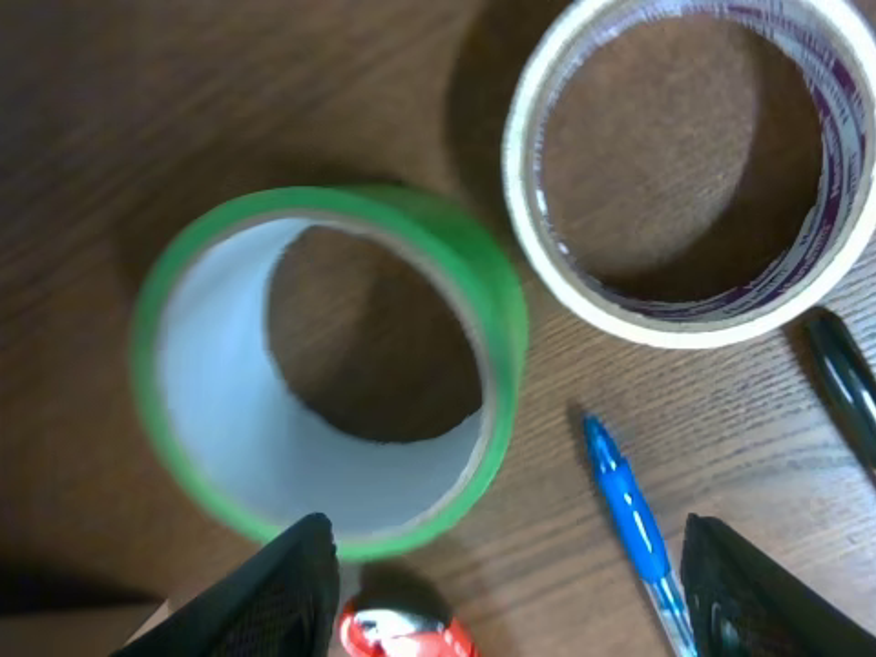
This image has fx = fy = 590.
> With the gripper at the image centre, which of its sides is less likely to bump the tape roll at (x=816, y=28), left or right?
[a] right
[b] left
b
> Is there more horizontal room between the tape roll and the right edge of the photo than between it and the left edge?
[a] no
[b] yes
a
